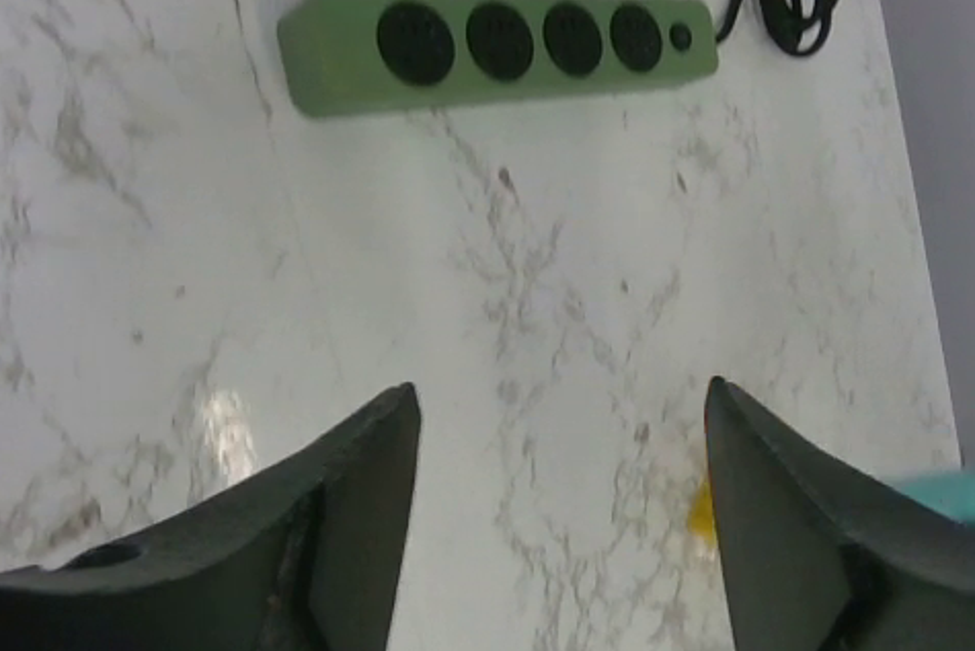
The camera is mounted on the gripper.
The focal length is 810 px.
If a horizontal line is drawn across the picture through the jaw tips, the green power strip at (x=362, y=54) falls above it.
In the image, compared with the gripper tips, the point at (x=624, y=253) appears higher.
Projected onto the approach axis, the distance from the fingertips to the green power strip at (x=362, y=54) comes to 21 cm.
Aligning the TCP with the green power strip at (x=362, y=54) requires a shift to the left.
